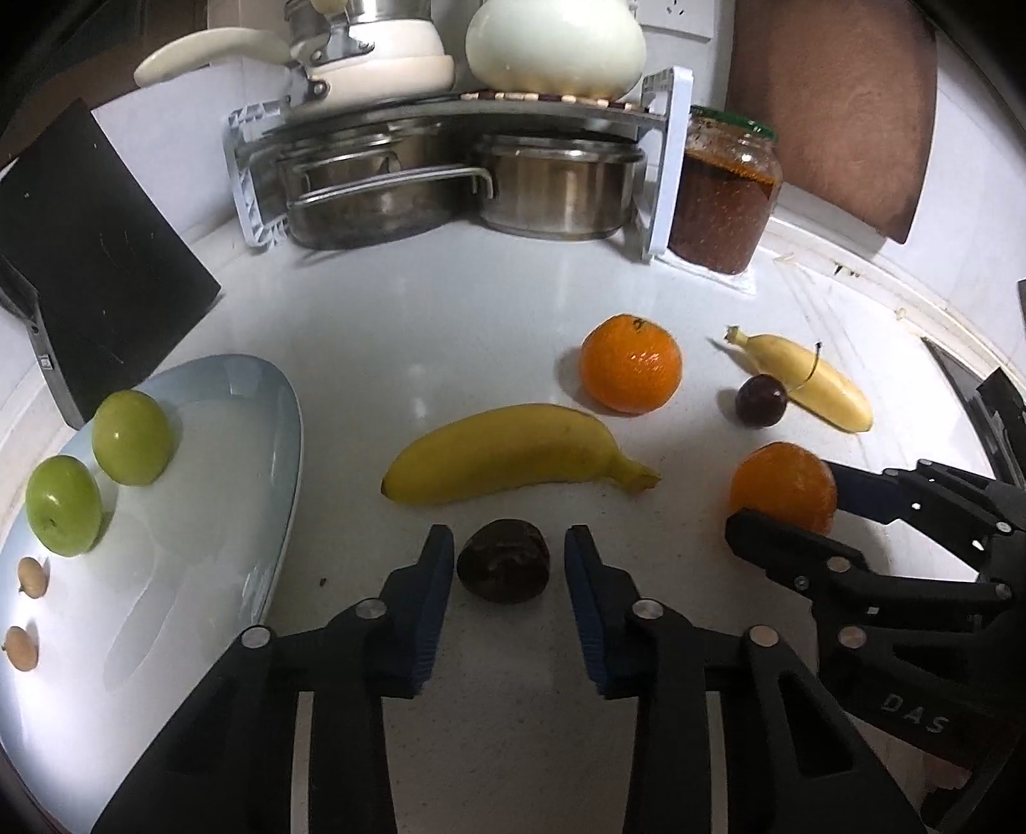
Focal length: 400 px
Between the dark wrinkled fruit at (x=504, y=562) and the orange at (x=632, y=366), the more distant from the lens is the orange.
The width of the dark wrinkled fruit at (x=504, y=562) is 1.1 inches.
